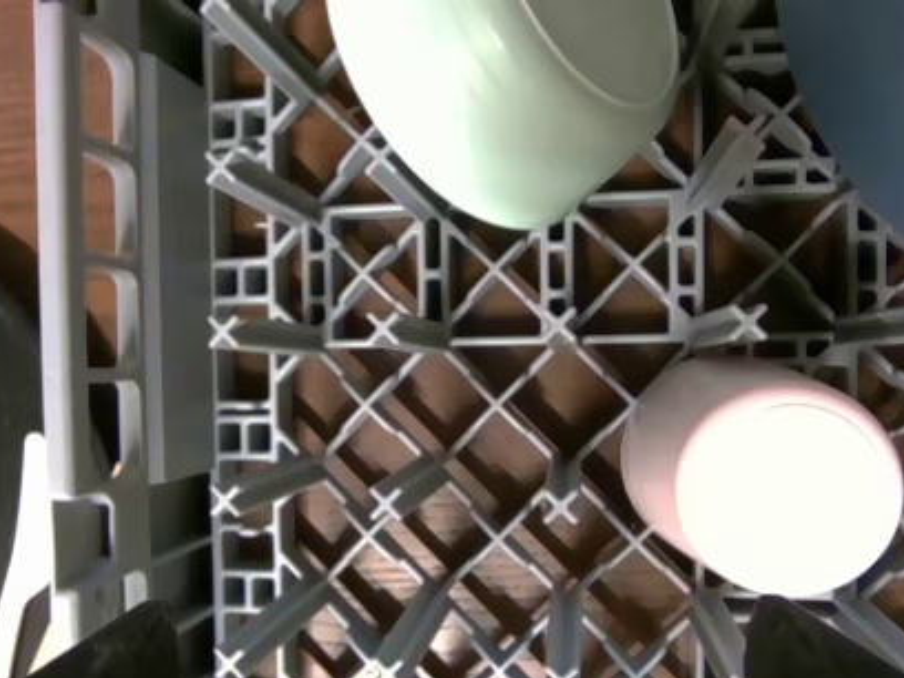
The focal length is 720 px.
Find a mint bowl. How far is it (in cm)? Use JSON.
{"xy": [504, 100], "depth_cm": 18.8}
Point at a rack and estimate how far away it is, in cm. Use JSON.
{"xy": [125, 333], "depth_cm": 26.6}
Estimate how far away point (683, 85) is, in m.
0.277
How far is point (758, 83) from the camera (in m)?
0.274
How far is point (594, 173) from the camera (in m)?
0.217
